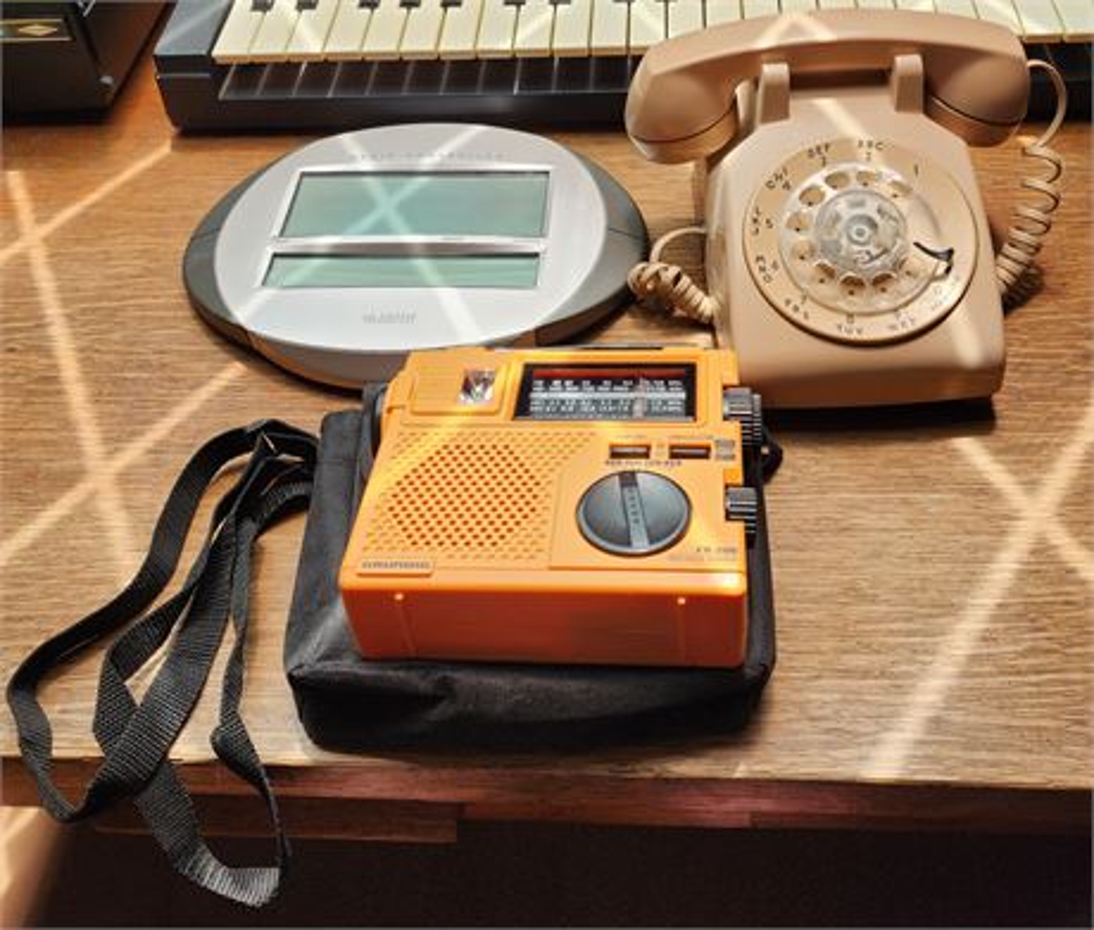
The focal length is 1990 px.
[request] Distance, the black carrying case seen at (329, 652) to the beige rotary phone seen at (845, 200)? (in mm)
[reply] Close to 353 mm.
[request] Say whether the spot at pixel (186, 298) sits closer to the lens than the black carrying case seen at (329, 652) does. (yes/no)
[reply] no
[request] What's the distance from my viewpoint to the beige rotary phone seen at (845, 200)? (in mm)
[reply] Close to 1019 mm.
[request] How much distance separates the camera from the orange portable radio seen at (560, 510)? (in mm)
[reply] Roughly 890 mm.
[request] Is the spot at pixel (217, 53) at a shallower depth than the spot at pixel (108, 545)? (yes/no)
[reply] no
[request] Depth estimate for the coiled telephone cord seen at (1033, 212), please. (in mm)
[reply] Looks like 1051 mm.
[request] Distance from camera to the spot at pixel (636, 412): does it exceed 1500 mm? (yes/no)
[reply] no
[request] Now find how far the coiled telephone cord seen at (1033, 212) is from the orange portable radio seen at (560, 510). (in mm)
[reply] Approximately 335 mm.
